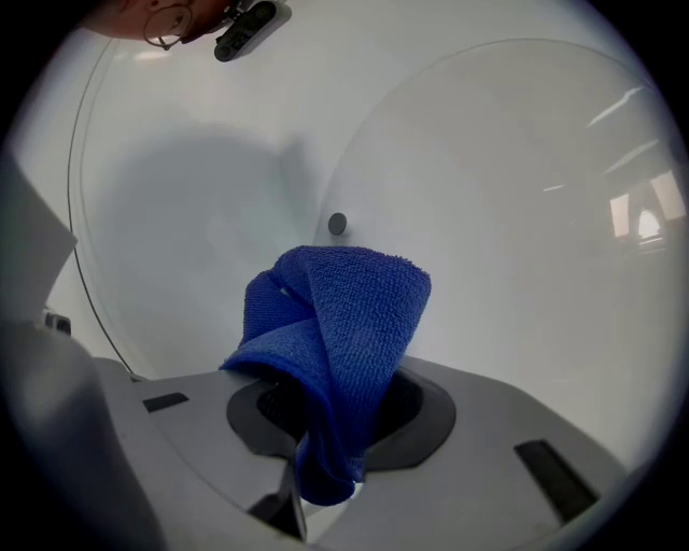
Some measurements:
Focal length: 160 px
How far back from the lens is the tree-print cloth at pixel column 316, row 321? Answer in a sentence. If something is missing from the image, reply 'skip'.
skip

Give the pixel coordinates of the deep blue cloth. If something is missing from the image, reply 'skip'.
column 334, row 323

